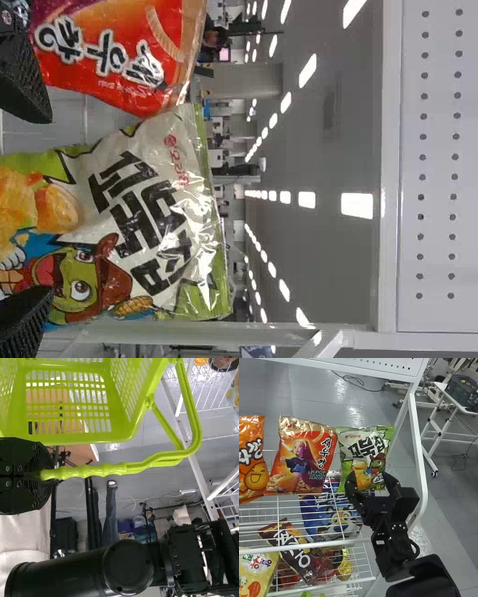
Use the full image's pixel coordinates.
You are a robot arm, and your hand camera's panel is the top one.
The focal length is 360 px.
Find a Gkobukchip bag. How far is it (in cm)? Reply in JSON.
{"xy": [105, 223], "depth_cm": 24.0}
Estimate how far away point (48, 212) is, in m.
0.239
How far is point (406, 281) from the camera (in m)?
0.285
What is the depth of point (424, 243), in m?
0.283
